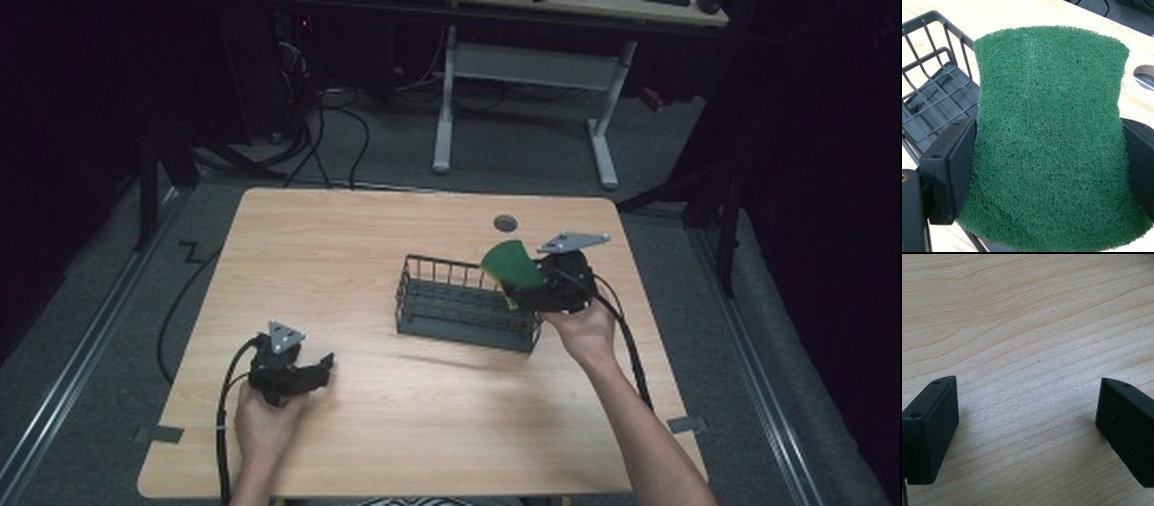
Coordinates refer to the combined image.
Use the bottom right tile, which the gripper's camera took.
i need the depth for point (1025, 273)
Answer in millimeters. approx. 164 millimeters
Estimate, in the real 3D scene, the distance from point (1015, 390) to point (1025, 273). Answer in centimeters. approx. 9.3 centimeters
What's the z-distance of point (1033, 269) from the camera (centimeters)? approx. 16.6 centimeters
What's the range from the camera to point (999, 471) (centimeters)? approx. 10.0 centimeters
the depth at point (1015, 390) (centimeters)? approx. 12.0 centimeters
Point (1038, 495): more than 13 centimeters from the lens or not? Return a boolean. false
